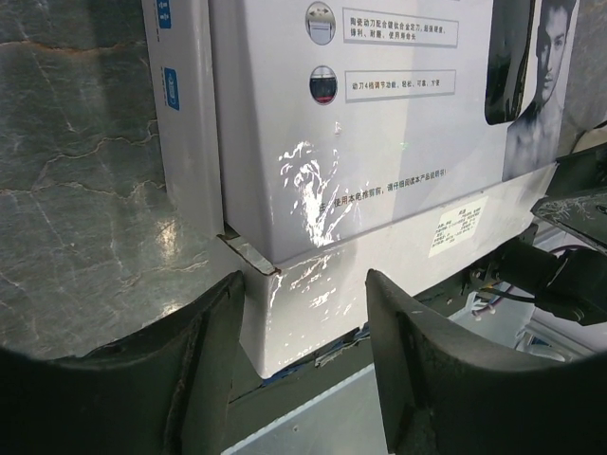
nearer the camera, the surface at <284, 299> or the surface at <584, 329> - The surface at <284, 299>.
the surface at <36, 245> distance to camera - 17 centimeters.
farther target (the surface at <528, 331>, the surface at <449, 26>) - The surface at <528, 331>.
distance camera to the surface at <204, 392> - 9 centimeters.
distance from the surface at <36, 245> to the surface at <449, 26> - 21 centimeters.
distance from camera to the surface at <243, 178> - 13 centimeters.
